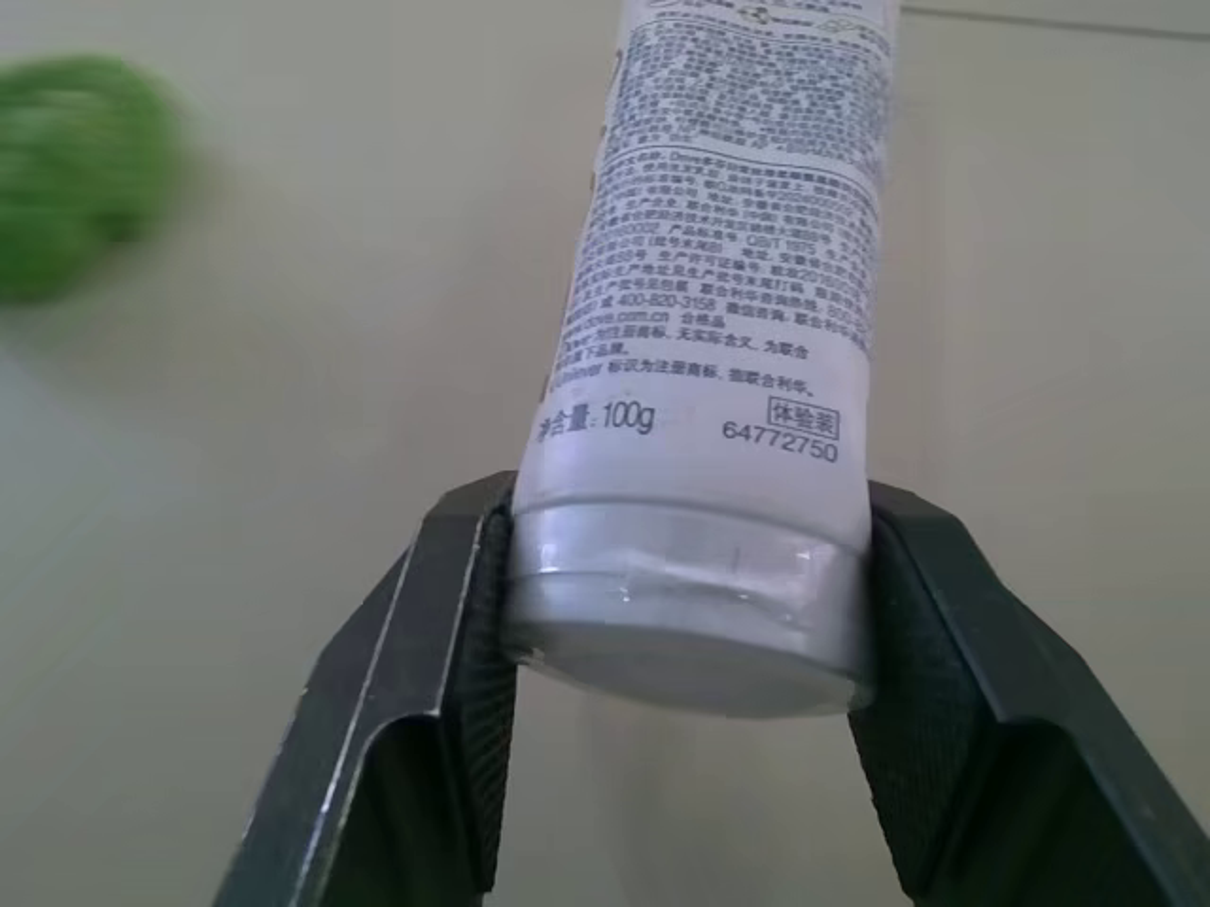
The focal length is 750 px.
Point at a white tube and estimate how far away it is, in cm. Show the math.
Position in the image: (728, 322)
Opposite edges: (556, 350), (868, 360)
Apparent span = sqrt((868 - 556)**2 + (360 - 350)**2) = 312 px
Real span ~ 3.6 cm
Depth = focal length * real span / apparent span = 750 * 3.6 / 312 = 8.7 cm
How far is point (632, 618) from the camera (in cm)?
6.8
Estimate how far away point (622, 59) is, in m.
0.114
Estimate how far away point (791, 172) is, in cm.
9.7
